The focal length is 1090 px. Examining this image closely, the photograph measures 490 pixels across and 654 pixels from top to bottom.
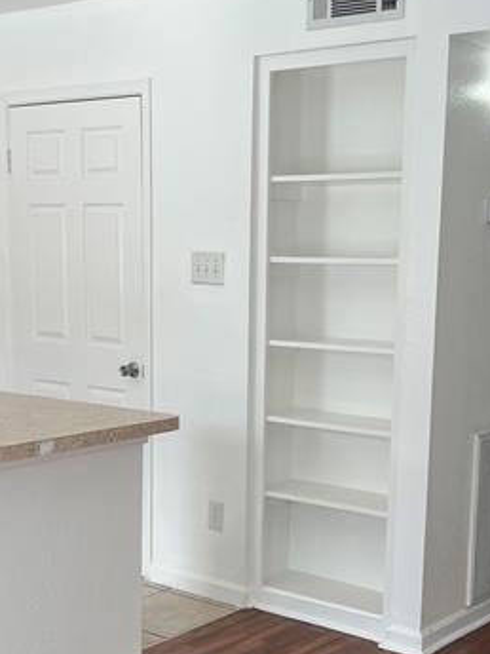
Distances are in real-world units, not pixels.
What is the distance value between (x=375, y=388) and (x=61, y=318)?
151cm

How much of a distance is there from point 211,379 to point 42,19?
177 cm

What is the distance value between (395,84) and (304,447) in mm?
1487

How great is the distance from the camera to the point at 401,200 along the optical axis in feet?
12.9

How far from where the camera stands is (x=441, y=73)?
3.69m

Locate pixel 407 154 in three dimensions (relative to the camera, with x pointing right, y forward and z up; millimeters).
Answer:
(559, 3797, 586)

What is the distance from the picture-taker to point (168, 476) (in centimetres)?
459

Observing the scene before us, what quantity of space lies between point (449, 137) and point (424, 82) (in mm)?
201

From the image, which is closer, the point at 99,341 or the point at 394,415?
the point at 394,415

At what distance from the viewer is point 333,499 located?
13.7ft

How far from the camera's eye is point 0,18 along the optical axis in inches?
199

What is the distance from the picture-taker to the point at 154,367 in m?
4.60

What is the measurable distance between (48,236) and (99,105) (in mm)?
653

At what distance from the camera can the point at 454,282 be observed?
3.85m

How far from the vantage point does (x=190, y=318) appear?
446 centimetres

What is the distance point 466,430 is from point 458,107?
3.81 feet

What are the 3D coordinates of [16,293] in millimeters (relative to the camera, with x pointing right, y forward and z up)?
(-1066, 5133, 149)

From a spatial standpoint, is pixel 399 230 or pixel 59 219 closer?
pixel 399 230

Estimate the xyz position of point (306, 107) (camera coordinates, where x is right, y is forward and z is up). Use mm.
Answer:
(249, 4450, 871)

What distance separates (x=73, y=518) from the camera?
3.24 metres
